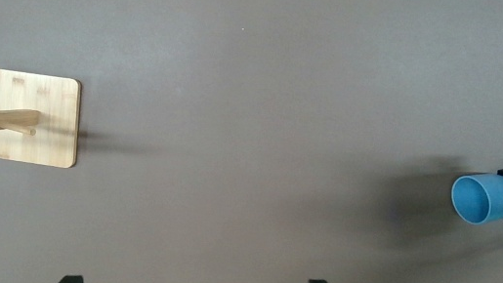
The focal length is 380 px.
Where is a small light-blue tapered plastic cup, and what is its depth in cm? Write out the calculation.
Position in the image: (482, 197)
Endpoints: (490, 174), (490, 221)
Size in pixels = 221 - 174 = 47 px
Real size ≈ 7.4 cm
Depth = focal length × real size / size in pixels = 380 × 7.4 / 47 = 59.8 cm
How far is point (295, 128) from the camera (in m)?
0.661
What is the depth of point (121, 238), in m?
0.708
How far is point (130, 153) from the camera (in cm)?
68.3
